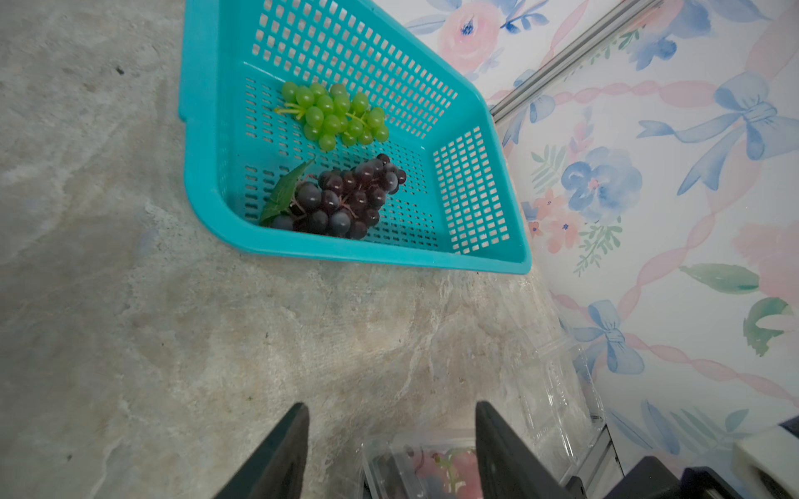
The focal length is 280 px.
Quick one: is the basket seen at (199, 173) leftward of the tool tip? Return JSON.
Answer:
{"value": true}
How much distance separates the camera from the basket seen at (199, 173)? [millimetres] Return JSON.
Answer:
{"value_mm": 131}
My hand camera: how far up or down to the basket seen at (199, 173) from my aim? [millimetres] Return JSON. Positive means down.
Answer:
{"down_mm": -61}
